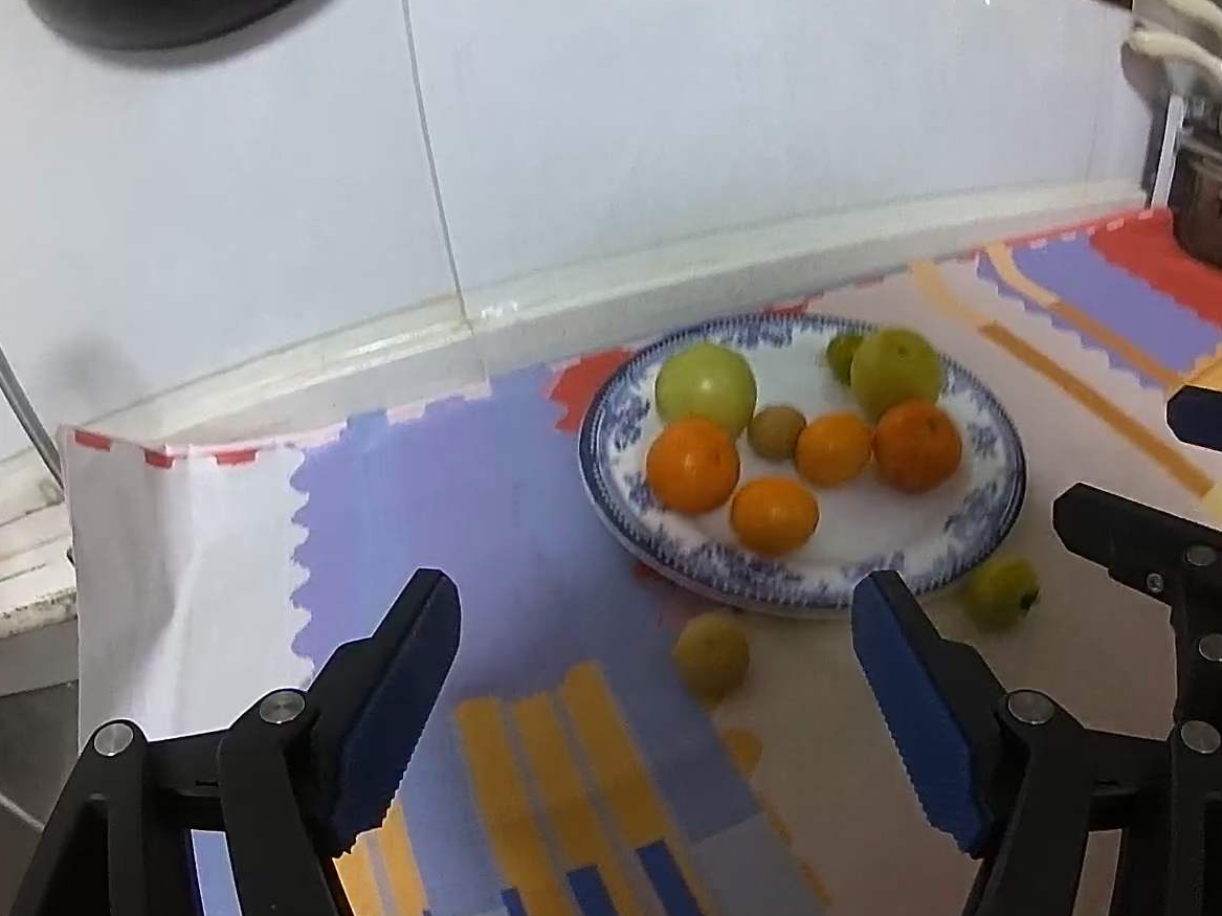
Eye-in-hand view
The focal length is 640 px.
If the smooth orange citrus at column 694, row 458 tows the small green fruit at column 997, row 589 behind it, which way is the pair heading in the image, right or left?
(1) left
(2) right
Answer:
1
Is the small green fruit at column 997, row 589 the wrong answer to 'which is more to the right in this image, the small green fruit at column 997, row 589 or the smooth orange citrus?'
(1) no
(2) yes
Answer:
1
